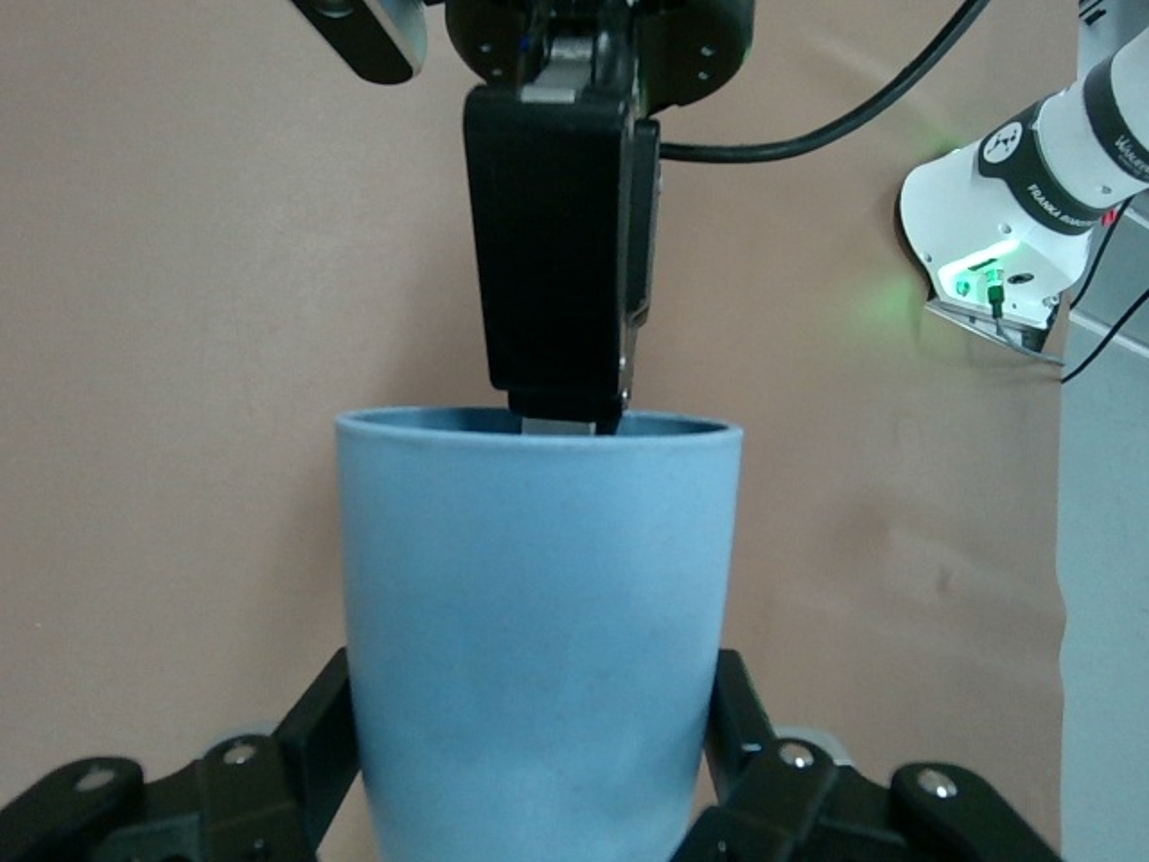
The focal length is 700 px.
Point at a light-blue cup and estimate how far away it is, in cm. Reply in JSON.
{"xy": [535, 579], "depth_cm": 10.6}
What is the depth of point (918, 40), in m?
0.804
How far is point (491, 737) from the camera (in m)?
0.112
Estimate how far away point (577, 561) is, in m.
0.106
